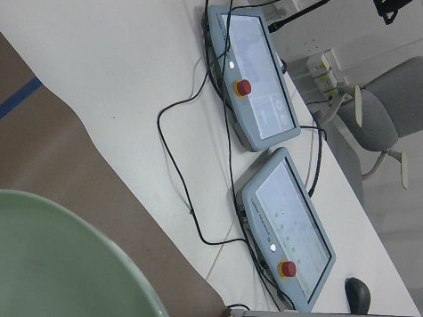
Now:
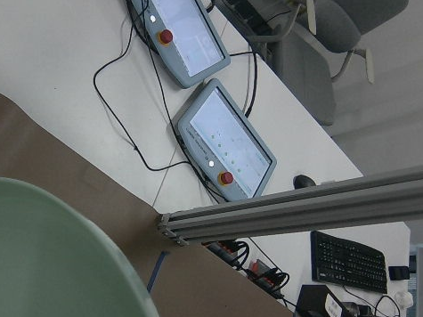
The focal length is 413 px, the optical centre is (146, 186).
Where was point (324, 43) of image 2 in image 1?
[359, 138]
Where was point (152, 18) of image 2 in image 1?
[231, 64]
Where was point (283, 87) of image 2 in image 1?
[341, 174]
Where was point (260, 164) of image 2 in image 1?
[320, 257]
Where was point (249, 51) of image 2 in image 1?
[314, 126]
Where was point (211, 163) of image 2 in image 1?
[273, 247]
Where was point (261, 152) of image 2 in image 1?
[321, 244]
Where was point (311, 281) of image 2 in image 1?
out of view
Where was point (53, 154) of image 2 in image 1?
[113, 200]
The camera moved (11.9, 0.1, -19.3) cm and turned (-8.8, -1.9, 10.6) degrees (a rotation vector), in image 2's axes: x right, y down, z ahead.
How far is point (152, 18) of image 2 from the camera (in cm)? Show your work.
In image 1: (231, 64)
Lens distortion: small
With the camera's turn undone = (231, 64) rotated by (8.8, 1.9, -10.6) degrees = (219, -26)
Parallax in x = 219 − 152 = 67 px
Pixels from centre = 219 − 146 = 73 px
Depth = (focal length × move right − pixels from centre × move ahead) ÷ parallax = (413 × 11.9 − 73 × (-19.3)) ÷ 67 = (4914.7 − (-1408.9)) ÷ 67 = 6323.6 ÷ 67 = 94.4 cm
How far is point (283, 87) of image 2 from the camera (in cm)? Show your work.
In image 1: (341, 174)
Lens distortion: small
With the camera's turn undone = (341, 174) rotated by (8.8, 1.9, -10.6) degrees = (351, 71)
Parallax in x = 351 − 283 = 68 px
Pixels from centre = 351 − 146 = 205 px
Depth = (focal length × move right − pixels from centre × move ahead) ÷ parallax = (413 × 11.9 − 205 × (-19.3)) ÷ 68 = (4914.7 − (-3956.5)) ÷ 68 = 8871.2 ÷ 68 = 130.5 cm
